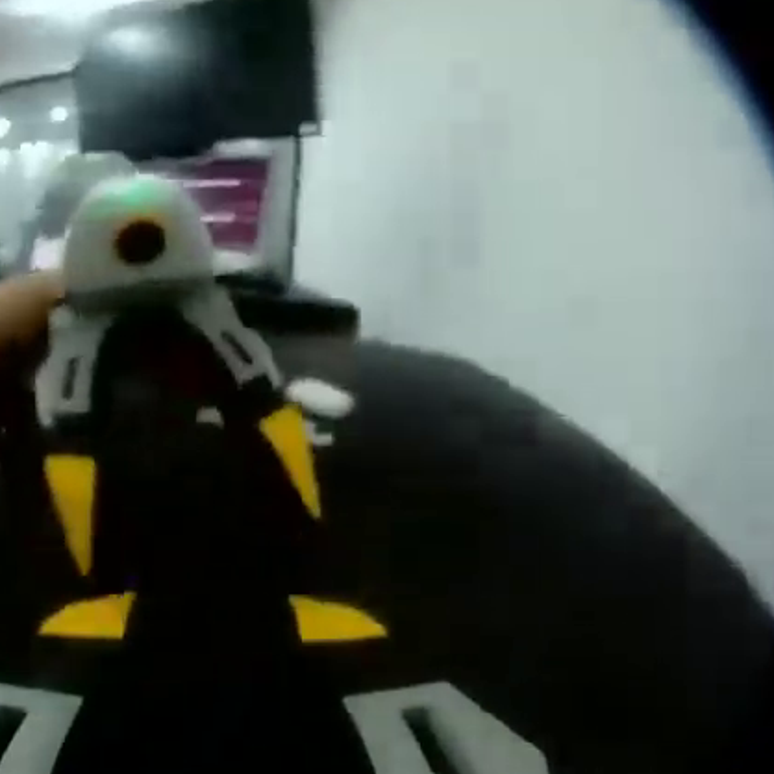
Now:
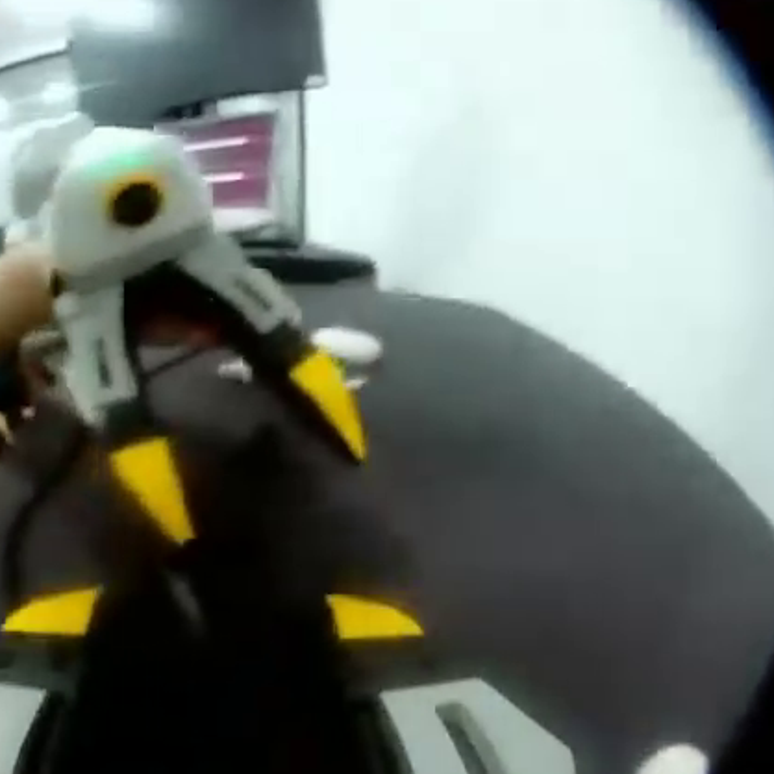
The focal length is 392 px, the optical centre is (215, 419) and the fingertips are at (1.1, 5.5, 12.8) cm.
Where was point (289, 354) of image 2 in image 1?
[262, 408]
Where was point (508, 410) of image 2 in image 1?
[470, 468]
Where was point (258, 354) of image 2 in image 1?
[233, 406]
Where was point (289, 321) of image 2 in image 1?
[267, 376]
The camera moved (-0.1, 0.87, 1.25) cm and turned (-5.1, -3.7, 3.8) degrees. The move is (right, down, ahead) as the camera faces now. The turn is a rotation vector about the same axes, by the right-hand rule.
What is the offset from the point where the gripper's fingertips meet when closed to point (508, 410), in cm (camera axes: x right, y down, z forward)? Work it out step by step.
Match in image 1: (470, 468)
Lens distortion: too large to triangulate
Estimated depth ≈ 24.7 cm
Right of the camera ≈ 23.2 cm
Down from the camera ≈ -0.7 cm
Offset = (right, down, depth) - fingertips = (23.2, -0.7, 24.7) - (1.1, 5.5, 12.8) = (22.1, -6.2, 11.9) cm
Would closing now pinch that exact spot? no
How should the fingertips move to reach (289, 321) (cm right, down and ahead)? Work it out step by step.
Match in image 1: (267, 376)
Lens distortion: too large to triangulate
Estimated depth ≈ 17.2 cm
Right of the camera ≈ 3.4 cm
Down from the camera ≈ -4.5 cm
Offset = (right, down, depth) - fingertips = (3.4, -4.5, 17.2) - (1.1, 5.5, 12.8) = (2.3, -10.0, 4.4) cm
Would closing now pinch that exact spot? no
